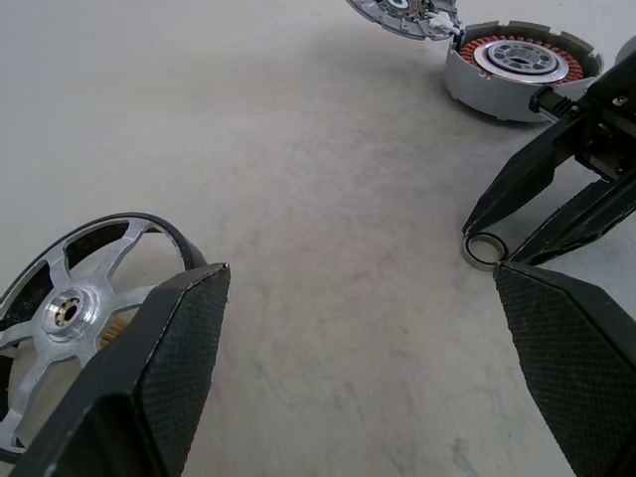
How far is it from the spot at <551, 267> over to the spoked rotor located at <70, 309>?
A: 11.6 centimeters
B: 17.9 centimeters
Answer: B
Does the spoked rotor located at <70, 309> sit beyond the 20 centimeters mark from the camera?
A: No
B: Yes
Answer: A
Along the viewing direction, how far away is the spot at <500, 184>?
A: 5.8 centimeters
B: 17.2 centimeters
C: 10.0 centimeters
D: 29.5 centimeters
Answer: B
